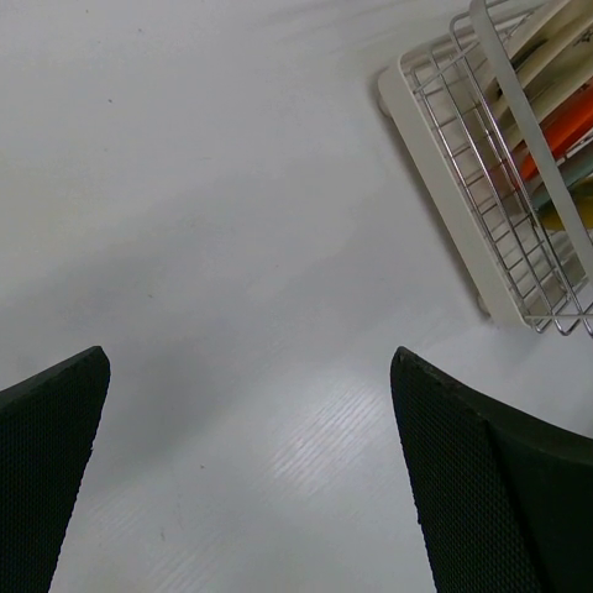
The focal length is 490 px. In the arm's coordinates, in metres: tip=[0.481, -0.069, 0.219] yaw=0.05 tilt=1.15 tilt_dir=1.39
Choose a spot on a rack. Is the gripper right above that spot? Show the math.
Rack: at (451, 161)
Spot straight below the gripper: (120, 382)
Error right in the picture ≈ 0.274 m
Error up in the picture ≈ 0.207 m
Picture right, in the arm's axes = (cos(yaw), sin(yaw)) = (cos(0.05), sin(0.05)) = (0.999, 0.050)
Picture up, in the arm's axes = (-sin(yaw), cos(yaw)) = (-0.050, 0.999)
Move = error right × picture right + error up × picture up = 0.274 × (0.999, 0.050) + 0.207 × (-0.050, 0.999) = (0.263, 0.220) m
Target = tip + move = (0.481, -0.069) + (0.263, 0.220) = (0.744, 0.151) m
Length of the move = √(0.263² + 0.220²) = 0.343 m
Lined up (within 0.02 m)? 0.343 ≥ 0.02, so no
